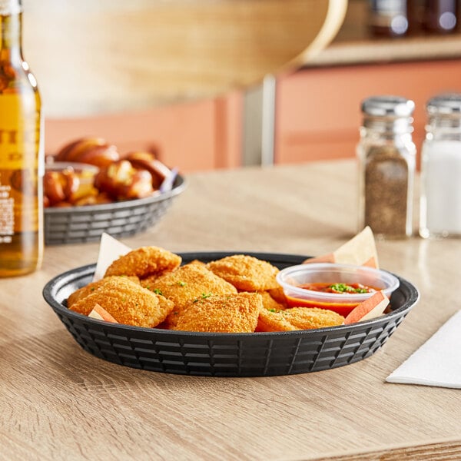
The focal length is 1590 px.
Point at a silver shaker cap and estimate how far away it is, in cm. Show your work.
Position in the image: (388, 106)
Edge pixels: (362, 106), (414, 107)
Apparent size = √((414 - 362)² + (107 - 106)²) = 52 px
Physical size ≈ 4.3 cm
Depth = focal length · physical size / apparent size = 1590 · 4.3 / 52 = 131.5 cm
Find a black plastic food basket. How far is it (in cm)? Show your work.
Position in the image: (227, 344)
Edge pixels: (67, 329), (387, 338)
Apparent size = √((387 - 67)² + (338 - 329)²) = 320 px
Physical size ≈ 20.1 cm
Depth = focal length · physical size / apparent size = 1590 · 20.1 / 320 = 99.9 cm
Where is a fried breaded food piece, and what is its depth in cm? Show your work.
Position in the image: (127, 303)
Edge pixels: (74, 303), (171, 310)
Apparent size = √((171 - 74)² + (310 - 303)²) = 97 px
Physical size ≈ 6.3 cm
Depth = focal length · physical size / apparent size = 1590 · 6.3 / 97 = 103.3 cm
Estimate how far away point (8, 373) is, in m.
1.02
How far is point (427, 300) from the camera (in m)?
1.17
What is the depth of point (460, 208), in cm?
135.6
